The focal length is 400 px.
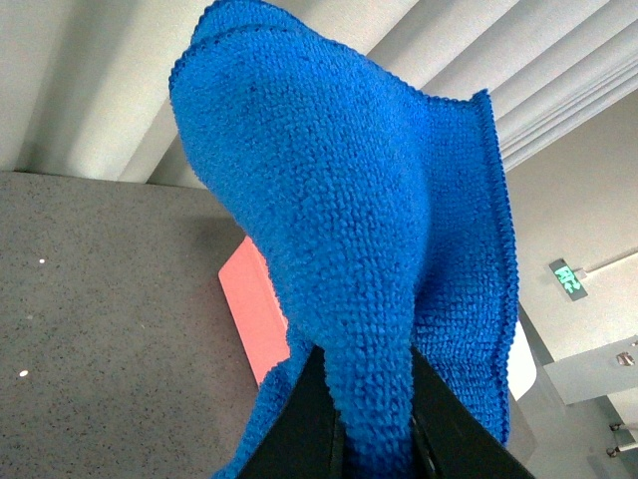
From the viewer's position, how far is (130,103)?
0.44 meters

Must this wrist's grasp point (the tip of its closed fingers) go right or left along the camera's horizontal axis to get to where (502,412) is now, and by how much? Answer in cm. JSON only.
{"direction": "right", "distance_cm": 4.1}

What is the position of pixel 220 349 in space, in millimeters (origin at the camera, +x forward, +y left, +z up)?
(524, 129, -137)

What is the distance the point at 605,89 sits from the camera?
0.95 m

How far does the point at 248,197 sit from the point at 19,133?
1.600ft

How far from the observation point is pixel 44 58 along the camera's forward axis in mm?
378

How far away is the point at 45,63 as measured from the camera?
38.7cm

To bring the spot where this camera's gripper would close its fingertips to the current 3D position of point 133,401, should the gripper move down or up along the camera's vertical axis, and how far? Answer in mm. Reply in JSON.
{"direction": "down", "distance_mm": 144}

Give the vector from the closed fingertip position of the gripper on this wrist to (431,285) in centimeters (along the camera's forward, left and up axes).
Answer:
(1.9, -2.5, 0.9)

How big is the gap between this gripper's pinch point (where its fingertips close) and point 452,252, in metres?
0.05

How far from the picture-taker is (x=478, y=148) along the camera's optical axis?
0.496 feet

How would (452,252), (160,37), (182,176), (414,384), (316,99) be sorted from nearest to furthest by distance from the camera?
(414,384)
(316,99)
(452,252)
(160,37)
(182,176)

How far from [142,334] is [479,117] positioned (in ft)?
1.43

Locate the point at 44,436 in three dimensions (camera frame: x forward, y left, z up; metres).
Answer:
(0.352, 0.245, -0.170)

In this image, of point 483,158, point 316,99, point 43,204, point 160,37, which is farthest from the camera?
point 43,204

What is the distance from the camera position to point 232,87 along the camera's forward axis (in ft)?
0.34

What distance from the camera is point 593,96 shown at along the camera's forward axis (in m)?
0.96

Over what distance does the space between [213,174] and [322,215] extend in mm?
41

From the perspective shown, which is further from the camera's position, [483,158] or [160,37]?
[160,37]

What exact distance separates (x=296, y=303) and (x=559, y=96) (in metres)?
1.06

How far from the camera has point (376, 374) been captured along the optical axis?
0.07 metres

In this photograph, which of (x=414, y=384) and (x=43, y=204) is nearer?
(x=414, y=384)

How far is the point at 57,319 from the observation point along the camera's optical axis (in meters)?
0.41

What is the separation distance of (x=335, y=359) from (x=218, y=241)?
58.0 centimetres

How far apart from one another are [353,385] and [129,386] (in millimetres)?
430

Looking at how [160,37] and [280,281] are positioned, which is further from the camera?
[160,37]

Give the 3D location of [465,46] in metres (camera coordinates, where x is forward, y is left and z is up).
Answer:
(0.570, -0.212, 0.287)
